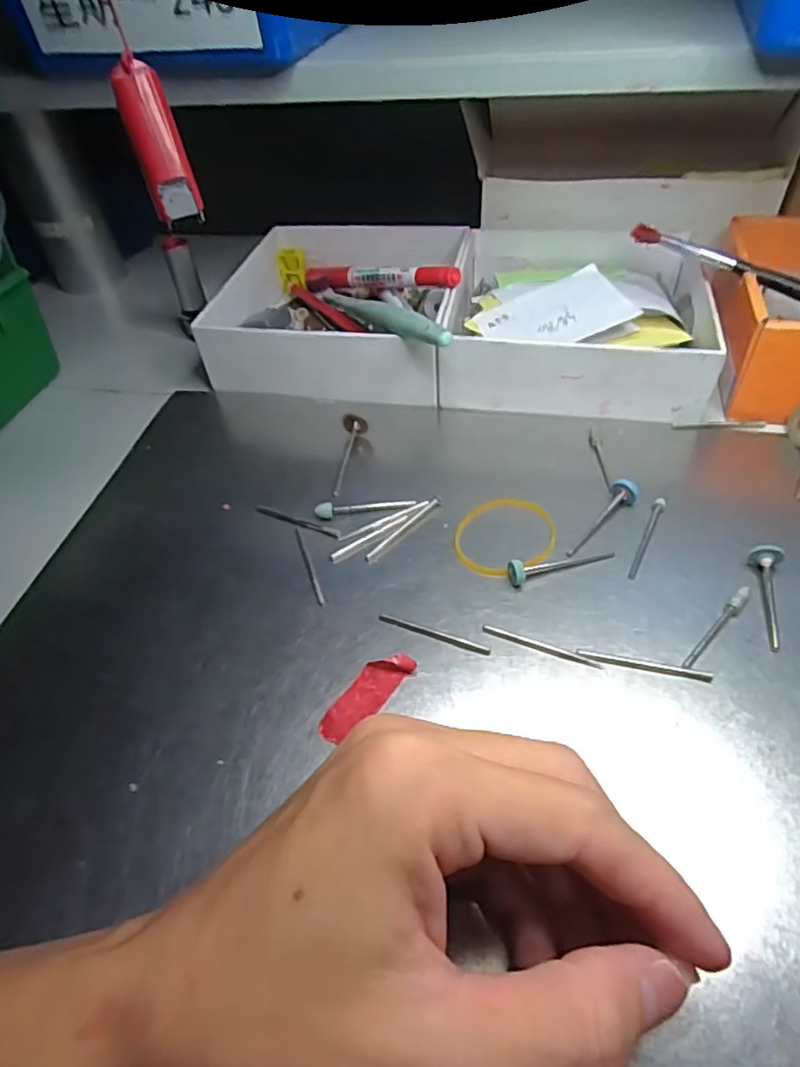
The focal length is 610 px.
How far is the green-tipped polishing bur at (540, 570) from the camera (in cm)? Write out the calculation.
Opposite edges: (510, 585), (612, 552)
Actual size across the view ≈ 4.1 cm
Size in pixels = sqrt((612 - 510)^2 + (585 - 552)^2) = 107 px
Distance from the camera = focal length * actual size / size in pixels = 610 * 4.1 / 107 = 23.4 cm
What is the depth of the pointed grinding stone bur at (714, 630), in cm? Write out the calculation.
Opposite edges: (748, 587), (687, 669)
Actual size across the view ≈ 3.6 cm
Size in pixels = sqrt((748 - 687)^2 + (669 - 587)^2) = 102 px
Distance from the camera = focal length * actual size / size in pixels = 610 * 3.6 / 102 = 21.5 cm
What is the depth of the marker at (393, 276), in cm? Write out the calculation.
Opposite edges: (305, 279), (461, 277)
Actual size across the view ≈ 9.4 cm
Size in pixels = sqrt((461 - 305)^2 + (279 - 277)^2) = 156 px
Distance from the camera = focal length * actual size / size in pixels = 610 * 9.4 / 156 = 36.8 cm
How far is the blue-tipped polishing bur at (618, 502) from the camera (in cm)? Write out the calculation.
Opposite edges: (625, 478), (573, 556)
Actual size across the view ≈ 3.9 cm
Size in pixels = sqrt((625 - 573)^2 + (556 - 478)^2) = 94 px
Distance from the camera = focal length * actual size / size in pixels = 610 * 3.9 / 94 = 25.3 cm
